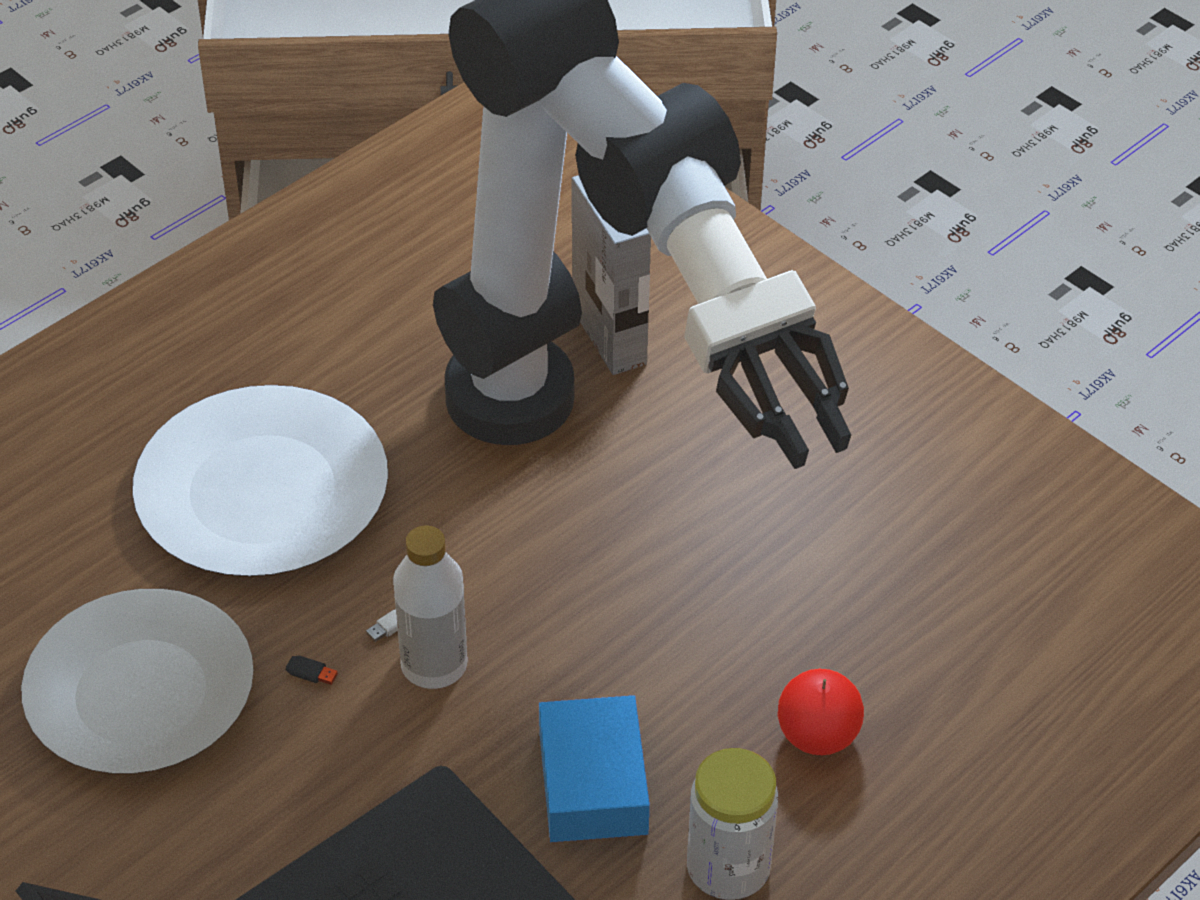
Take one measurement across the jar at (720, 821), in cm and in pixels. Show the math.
True size: about 6.2 cm
Edges: (689, 819), (774, 827)
Size in the image = sqrt((774 - 689)^2 + (827 - 819)^2) = 85 px
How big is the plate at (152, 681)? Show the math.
True size: about 18.1 cm
Edges: (23, 681), (251, 681)
Size in the image = 251 - 23 = 228 px
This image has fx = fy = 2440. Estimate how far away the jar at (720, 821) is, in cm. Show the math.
Distance = focal length * true size / size in the image = 2440 * 6.2 / 85 = 178.0 cm
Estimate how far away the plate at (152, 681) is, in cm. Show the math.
Distance = focal length * true size / size in the image = 2440 * 18.1 / 228 = 193.7 cm
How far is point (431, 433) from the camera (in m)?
2.151
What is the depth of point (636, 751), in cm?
187.4
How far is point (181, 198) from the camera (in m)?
3.460
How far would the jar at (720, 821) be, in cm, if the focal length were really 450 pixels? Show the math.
Distance = focal length * true size / size in the image = 450 * 6.2 / 85 = 32.8 cm
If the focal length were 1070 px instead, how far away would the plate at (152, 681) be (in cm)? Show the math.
Distance = focal length * true size / size in the image = 1070 * 18.1 / 228 = 84.9 cm
